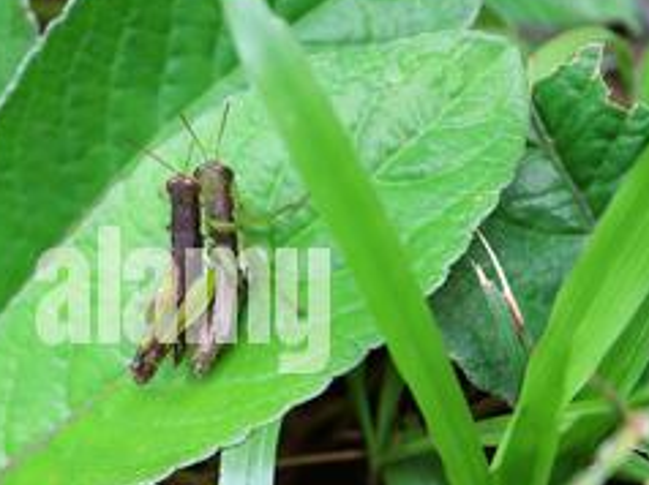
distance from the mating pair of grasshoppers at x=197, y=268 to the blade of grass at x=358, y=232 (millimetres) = 33
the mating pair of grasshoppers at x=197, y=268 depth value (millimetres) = 240
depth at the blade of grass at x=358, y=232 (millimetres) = 212
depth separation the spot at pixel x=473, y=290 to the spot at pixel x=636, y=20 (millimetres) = 63
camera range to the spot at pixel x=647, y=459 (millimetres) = 235
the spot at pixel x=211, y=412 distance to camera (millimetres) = 229
